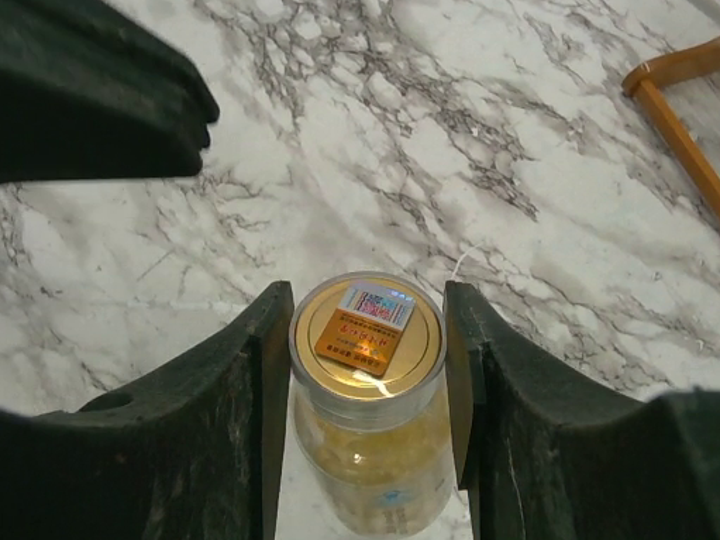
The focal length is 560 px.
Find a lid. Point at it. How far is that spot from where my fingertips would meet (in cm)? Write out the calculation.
Where the fingertips would meet: at (371, 292), depth: about 14.9 cm
Lid: at (361, 401), depth: about 12.5 cm
Forward = object depth - fingertip depth = 12.5 - 14.9 = -2.4 cm
Right of the fingertips: about -0.1 cm
Down from the fingertips: about 2.2 cm
Straight-line distance = sqrt(forward^2 + right^2 + down^2) = sqrt((-2.4)^2 + (-0.1)^2 + 2.2^2) = 3.3 cm
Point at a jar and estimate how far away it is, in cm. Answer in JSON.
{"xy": [374, 432], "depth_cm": 13.4}
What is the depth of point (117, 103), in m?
0.069
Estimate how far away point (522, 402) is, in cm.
7.0
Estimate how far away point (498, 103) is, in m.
0.477
